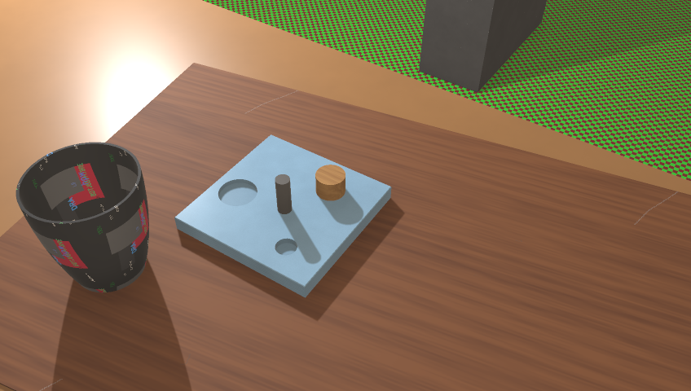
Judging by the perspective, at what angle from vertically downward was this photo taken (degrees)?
about 46 deg

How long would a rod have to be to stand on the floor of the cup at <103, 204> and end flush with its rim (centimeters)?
about 8.7 centimeters

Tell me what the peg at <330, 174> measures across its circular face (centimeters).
about 2.5 centimeters

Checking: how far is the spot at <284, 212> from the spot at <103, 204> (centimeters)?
about 14.3 centimeters

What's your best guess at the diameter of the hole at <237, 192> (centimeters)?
about 3.3 centimeters

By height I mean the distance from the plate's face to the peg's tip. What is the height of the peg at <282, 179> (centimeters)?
about 3.4 centimeters

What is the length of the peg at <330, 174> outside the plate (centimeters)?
about 1.8 centimeters

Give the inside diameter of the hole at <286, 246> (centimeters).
about 1.8 centimeters

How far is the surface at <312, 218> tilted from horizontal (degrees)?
about 0 deg

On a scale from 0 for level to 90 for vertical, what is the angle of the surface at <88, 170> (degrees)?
about 86 deg

